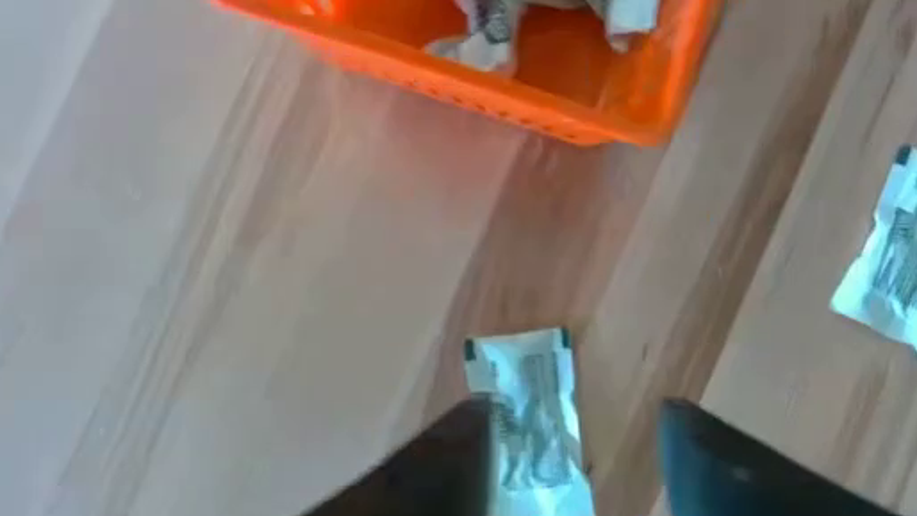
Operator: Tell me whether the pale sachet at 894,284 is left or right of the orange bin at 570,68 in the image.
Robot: right
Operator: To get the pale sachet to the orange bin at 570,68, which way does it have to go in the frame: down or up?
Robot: up
